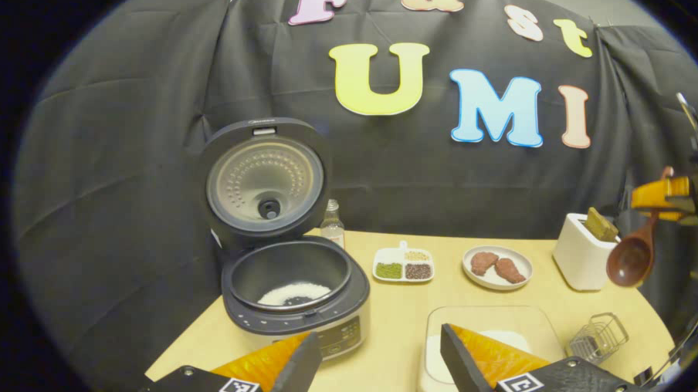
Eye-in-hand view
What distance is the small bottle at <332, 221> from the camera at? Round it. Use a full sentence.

The camera sees the small bottle at <332, 221> at a depth of 67 cm.

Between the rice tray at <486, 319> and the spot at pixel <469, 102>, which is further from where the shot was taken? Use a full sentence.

Between the spot at pixel <469, 102> and the rice tray at <486, 319>, the one lying at greater depth is the spot at pixel <469, 102>.

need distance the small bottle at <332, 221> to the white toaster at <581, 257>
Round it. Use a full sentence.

A string stretched from the small bottle at <332, 221> to the white toaster at <581, 257> would measure 70 cm.

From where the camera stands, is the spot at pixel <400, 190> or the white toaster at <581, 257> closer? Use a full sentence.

In the comparison between the spot at pixel <400, 190> and the white toaster at <581, 257>, the closer to the camera is the white toaster at <581, 257>.

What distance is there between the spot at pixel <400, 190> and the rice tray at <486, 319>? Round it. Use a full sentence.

The 3D distance between the spot at pixel <400, 190> and the rice tray at <486, 319> comes to 61 cm.

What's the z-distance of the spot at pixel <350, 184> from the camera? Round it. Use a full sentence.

Relative to the camera, the spot at pixel <350, 184> sits at a depth of 92 cm.

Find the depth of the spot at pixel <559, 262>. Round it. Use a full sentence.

The camera sees the spot at pixel <559, 262> at a depth of 53 cm.

